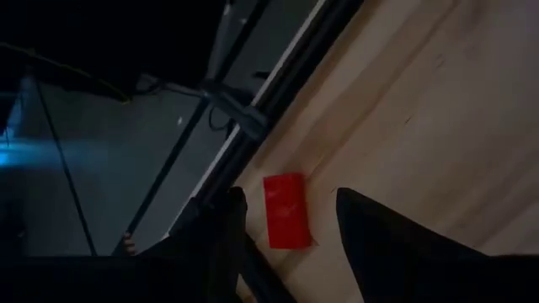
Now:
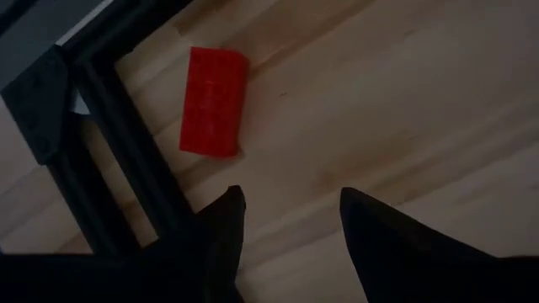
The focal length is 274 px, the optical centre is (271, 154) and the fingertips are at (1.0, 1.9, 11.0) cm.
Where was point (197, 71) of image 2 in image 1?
[269, 193]
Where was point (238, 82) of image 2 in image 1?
[297, 192]
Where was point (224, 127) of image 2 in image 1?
[295, 226]
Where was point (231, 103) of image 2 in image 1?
[296, 208]
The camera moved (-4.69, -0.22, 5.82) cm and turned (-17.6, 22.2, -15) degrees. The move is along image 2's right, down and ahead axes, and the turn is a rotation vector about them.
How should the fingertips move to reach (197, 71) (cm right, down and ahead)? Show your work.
Match in image 1: (269, 193)
Lens distortion: small
Without the rotation = (269, 193) rotated by (17.6, -22.2, 15) degrees = (157, 91)
Disparity in x = 157 − 197 = -40 px
Pixels from centre = 157 − 271 = -114 px
Depth = (focal length × move right − pixels from centre × move ahead) ÷ disparity = (274 × (-4.69) − (-114) × 5.82) ÷ (-40) = (-1285.06 − (-663.48)) ÷ (-40) = -621.58 ÷ (-40) = 15.5 cm
Right of the camera = (x − centre x) × depth ÷ focal length = (197 − 271) × 15.5 ÷ 274 = -4.2 cm
Down from the camera = (y − centre y) × depth ÷ focal length = (71 − 154) × 15.5 ÷ 274 = -4.7 cm
From the fingertips = (right, down, depth) − fingertips = (-4.2, -4.7, 15.5) − (1.0, 1.9, 11.0) = (-5.2, -6.6, 4.5) cm
Between the fingers? no
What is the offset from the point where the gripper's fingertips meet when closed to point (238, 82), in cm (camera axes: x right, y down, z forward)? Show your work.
Match in image 1: (297, 192)
Lens distortion: small
Without the rotation = (297, 192) rotated by (17.6, -22.2, 15) degrees = (189, 98)
Disparity in x = 189 − 238 = -49 px
Pixels from centre = 189 − 271 = -82 px
Depth = (focal length × move right − pixels from centre × move ahead) ÷ disparity = (274 × (-4.69) − (-82) × 5.82) ÷ (-49) = (-1285.06 − (-477.24)) ÷ (-49) = -807.82 ÷ (-49) = 16.5 cm
Right of the camera = (x − centre x) × depth ÷ focal length = (238 − 271) × 16.5 ÷ 274 = -2.0 cm
Down from the camera = (y − centre y) × depth ÷ focal length = (82 − 154) × 16.5 ÷ 274 = -4.3 cm
From the fingertips = (right, down, depth) − fingertips = (-2.0, -4.3, 16.5) − (1.0, 1.9, 11.0) = (-3.0, -6.2, 5.5) cm
Between the fingers? no
